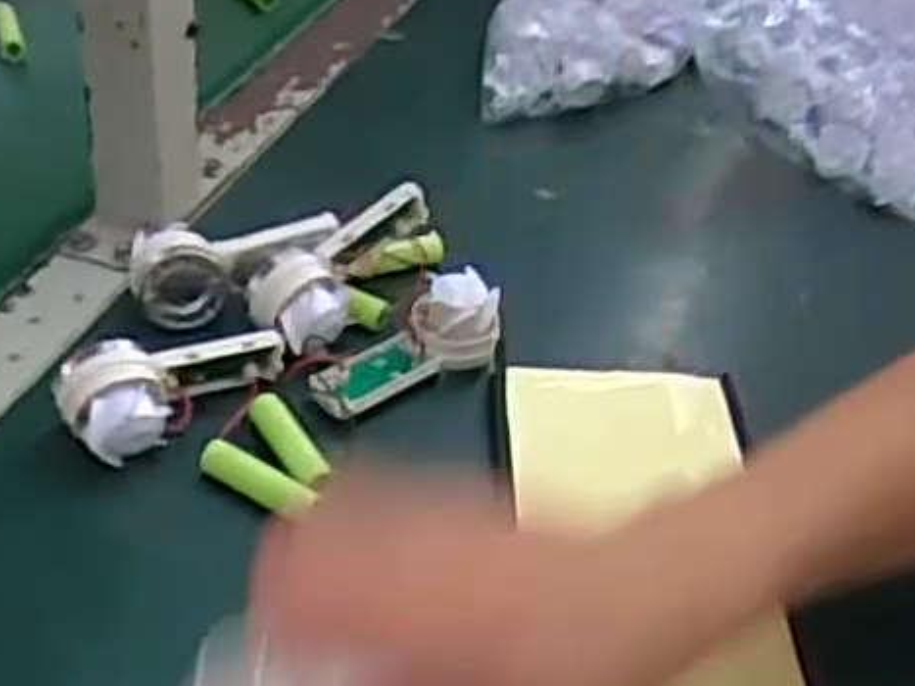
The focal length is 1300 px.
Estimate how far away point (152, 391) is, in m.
0.505
